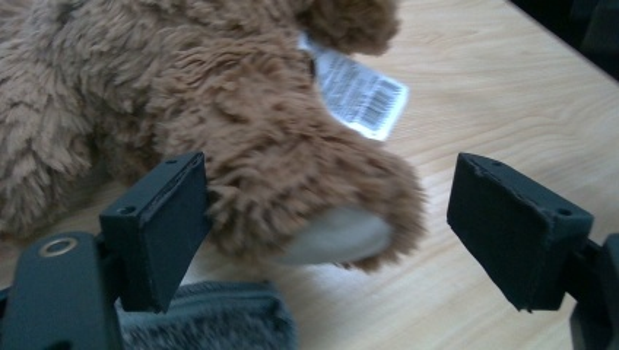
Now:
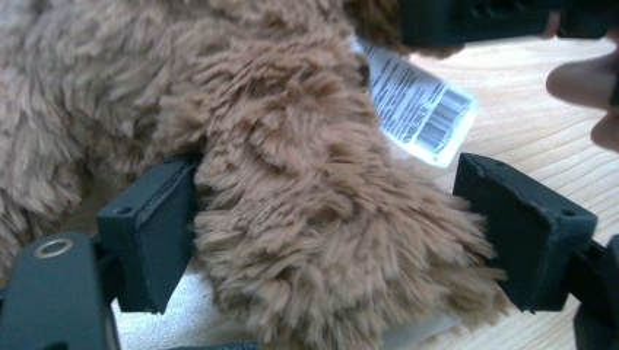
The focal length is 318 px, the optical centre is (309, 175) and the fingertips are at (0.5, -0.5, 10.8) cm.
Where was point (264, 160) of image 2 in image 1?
[224, 112]
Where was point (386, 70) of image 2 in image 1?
[334, 66]
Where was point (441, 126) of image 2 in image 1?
[378, 108]
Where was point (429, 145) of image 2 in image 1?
[368, 123]
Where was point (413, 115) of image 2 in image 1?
[355, 101]
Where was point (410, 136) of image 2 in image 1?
[353, 117]
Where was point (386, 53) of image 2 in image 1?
[333, 53]
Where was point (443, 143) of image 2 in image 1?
[379, 122]
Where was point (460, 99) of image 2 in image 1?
[393, 87]
